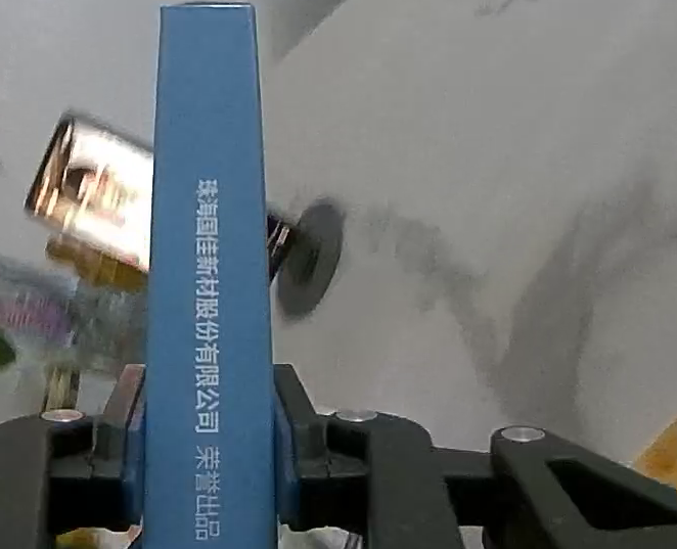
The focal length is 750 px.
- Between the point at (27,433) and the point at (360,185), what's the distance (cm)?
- 42.7 cm
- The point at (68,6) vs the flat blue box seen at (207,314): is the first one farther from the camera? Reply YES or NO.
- YES
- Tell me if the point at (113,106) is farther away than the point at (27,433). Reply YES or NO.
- YES
